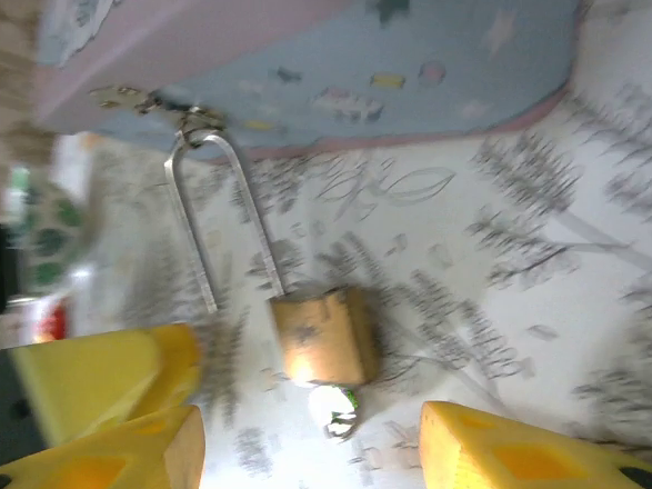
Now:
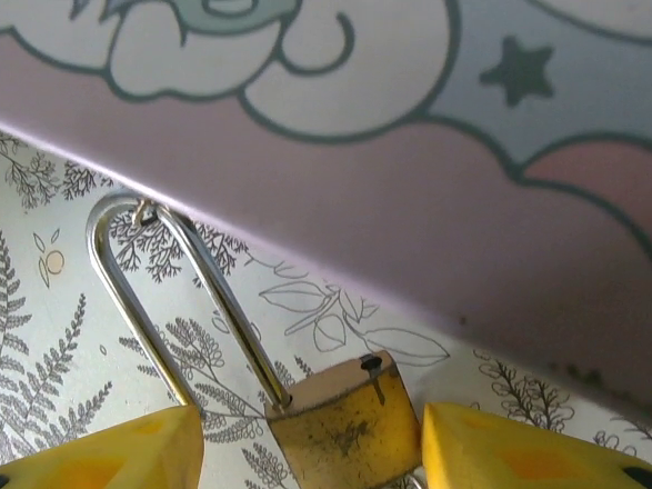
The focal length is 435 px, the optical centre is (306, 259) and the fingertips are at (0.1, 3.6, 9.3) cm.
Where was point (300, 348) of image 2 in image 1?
[344, 227]
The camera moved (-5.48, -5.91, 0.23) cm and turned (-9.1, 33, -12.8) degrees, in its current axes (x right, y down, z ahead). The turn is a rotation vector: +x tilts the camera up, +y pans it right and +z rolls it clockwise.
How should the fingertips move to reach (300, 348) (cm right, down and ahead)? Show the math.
Same point in image 1: (344, 227)
Lens distortion: small
With the camera's turn undone = (344, 227) rotated by (9.1, -33, 12.8) degrees = (91, 125)
Parallax in y = 125 - 348 = -223 px
Pixels from centre = 125 - 259 = -134 px
Depth = (focal length · move down - pixels from centre · move ahead) / parallax = (435 · (-5.91) - (-134) · 0.23) / (-223) = (-2570.85 - (-30.82)) / (-223) = -2540.03 / (-223) = 11.4 cm
Right of the camera = (x - centre x) · depth / focal length = (300 - 306) · 11.4 / 435 = -0.2 cm
Down from the camera = (y - centre y) · depth / focal length = (348 - 259) · 11.4 / 435 = 2.3 cm
From the fingertips = (right, down, depth) - fingertips = (-0.2, 2.3, 11.4) - (0.1, 3.6, 9.3) = (-0.3, -1.3, 2.1) cm
Between the fingers? no
